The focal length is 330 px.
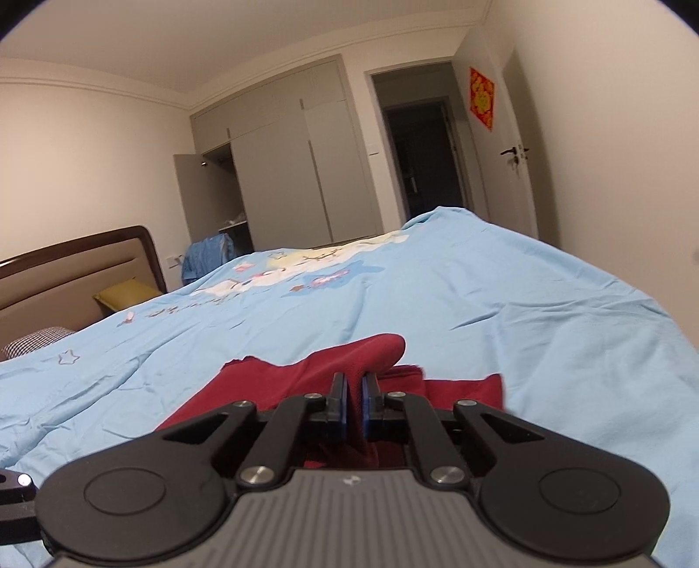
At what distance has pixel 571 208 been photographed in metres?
1.82

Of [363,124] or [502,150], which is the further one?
[363,124]

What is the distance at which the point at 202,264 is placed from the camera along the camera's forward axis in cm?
272.4

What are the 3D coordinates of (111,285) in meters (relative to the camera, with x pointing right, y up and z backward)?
(-1.599, 0.115, -1.701)

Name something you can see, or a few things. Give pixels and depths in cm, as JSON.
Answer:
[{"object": "grey wardrobe", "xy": [279, 174], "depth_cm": 291.3}]

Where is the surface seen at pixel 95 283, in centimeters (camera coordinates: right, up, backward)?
(-164.4, 12.5, -157.5)

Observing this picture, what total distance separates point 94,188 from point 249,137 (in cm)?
163.4

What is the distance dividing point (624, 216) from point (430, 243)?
1.29 metres

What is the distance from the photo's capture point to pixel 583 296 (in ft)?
1.16

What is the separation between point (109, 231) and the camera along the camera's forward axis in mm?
1762

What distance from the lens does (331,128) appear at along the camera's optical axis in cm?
269.9

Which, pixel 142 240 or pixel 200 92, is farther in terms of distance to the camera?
pixel 200 92

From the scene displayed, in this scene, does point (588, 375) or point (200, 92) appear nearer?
point (588, 375)

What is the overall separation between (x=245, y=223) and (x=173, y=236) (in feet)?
2.84

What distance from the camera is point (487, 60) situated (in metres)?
1.63

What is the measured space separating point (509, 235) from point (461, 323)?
397mm

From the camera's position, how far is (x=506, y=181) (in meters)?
2.10

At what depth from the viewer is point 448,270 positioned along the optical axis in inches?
24.30
